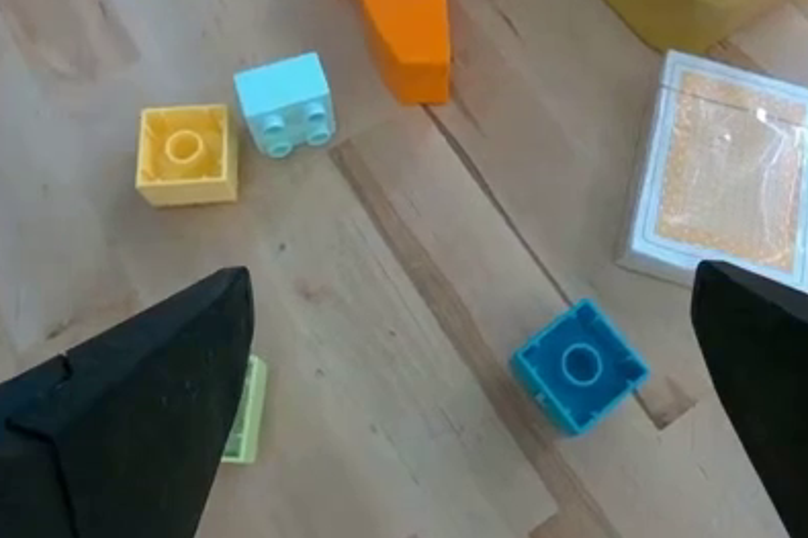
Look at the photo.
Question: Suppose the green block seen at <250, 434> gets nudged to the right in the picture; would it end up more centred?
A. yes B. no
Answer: A

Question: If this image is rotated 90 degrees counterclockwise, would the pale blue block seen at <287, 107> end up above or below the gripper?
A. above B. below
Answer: B

